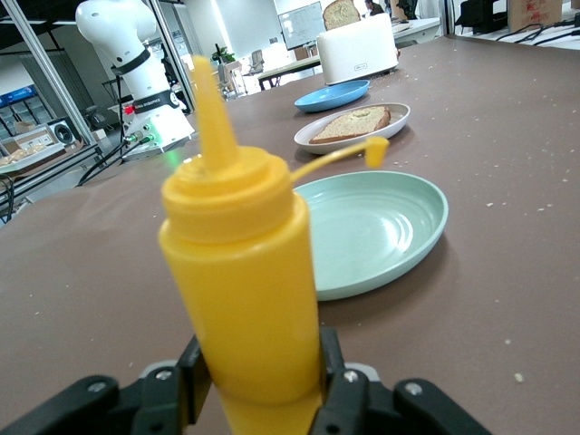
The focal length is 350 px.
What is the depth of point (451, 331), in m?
0.213
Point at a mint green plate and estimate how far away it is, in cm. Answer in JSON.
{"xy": [377, 221], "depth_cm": 33.7}
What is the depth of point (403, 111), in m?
0.588
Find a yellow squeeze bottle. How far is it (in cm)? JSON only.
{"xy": [234, 236], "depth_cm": 8.5}
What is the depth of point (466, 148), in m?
0.437
